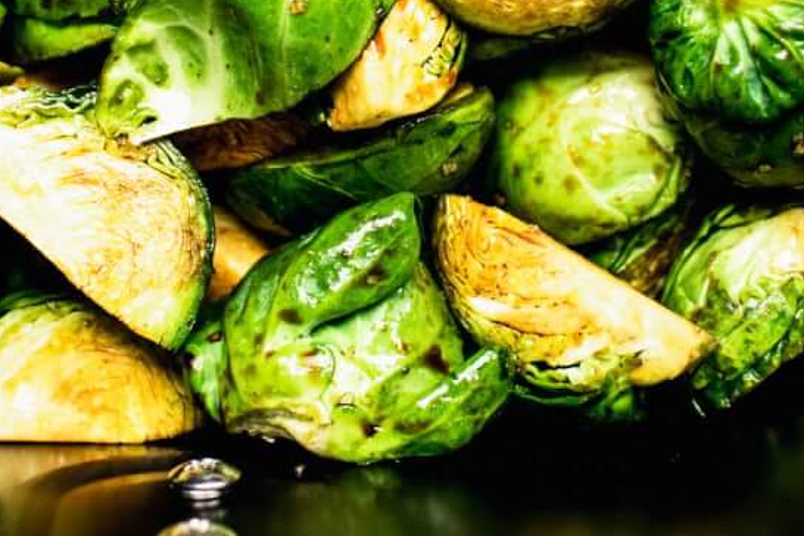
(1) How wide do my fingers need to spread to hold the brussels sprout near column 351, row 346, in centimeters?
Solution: about 3.4 centimeters
